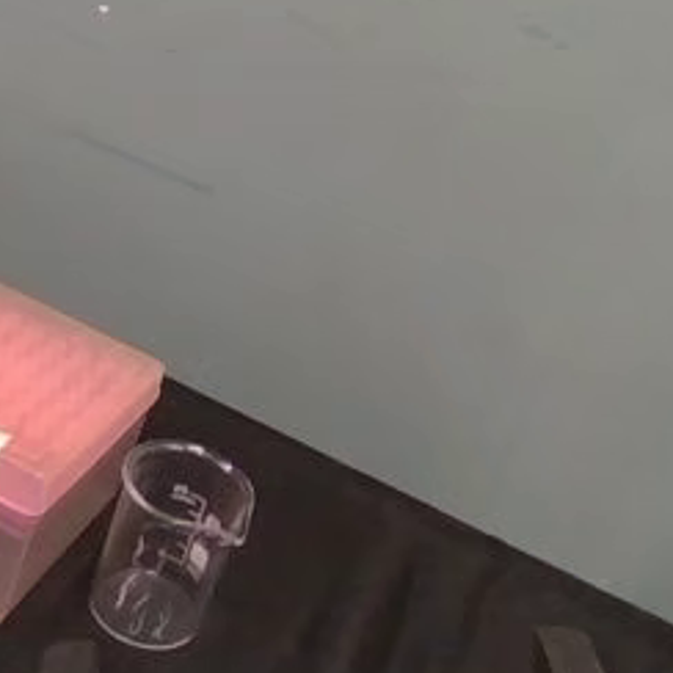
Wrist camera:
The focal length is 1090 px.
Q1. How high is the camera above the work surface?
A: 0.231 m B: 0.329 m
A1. A

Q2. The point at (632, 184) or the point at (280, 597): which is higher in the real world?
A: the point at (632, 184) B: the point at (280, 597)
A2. A

